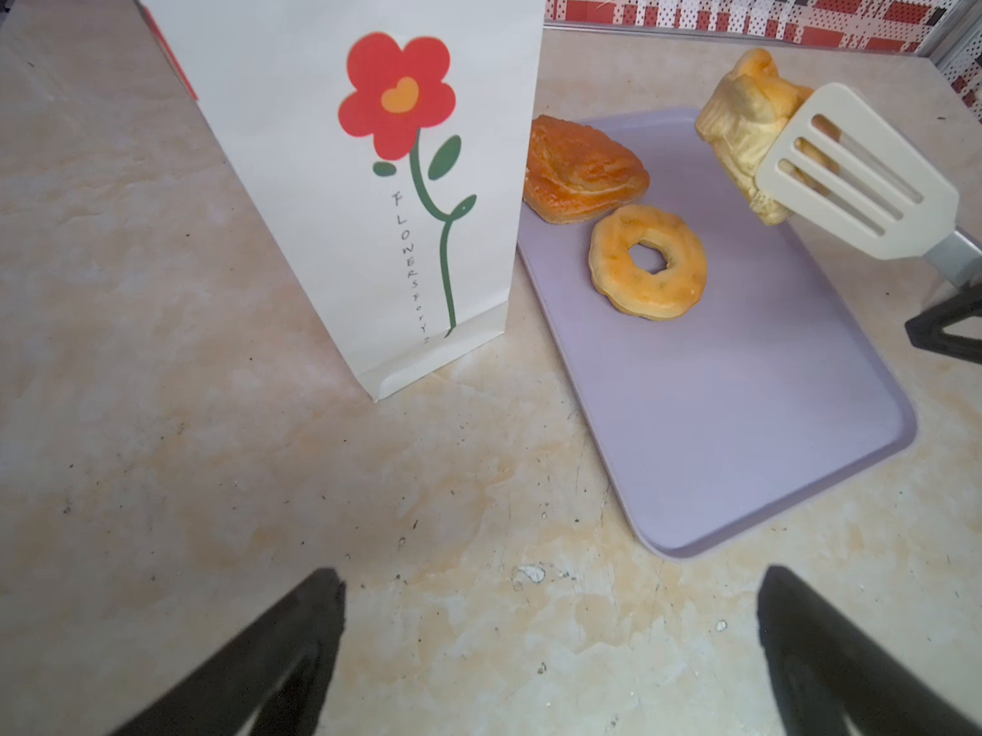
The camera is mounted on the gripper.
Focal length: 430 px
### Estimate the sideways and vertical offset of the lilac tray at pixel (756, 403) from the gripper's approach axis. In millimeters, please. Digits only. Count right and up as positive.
(+168, -102)

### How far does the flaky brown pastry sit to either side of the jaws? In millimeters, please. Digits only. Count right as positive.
+31

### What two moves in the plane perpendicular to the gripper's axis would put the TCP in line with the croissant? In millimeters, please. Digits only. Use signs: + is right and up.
(+98, +86)

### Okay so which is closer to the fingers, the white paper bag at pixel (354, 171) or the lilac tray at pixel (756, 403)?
white paper bag

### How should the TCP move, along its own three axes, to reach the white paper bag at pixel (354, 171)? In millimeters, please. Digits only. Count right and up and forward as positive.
(-67, +73, +100)

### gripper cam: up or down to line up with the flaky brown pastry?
up

